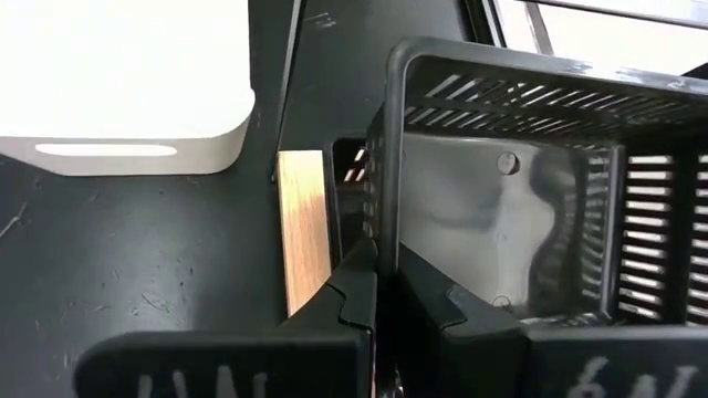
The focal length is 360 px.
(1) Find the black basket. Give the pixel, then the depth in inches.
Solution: (531, 189), 7.0in
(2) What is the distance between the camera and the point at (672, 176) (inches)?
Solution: 6.7in
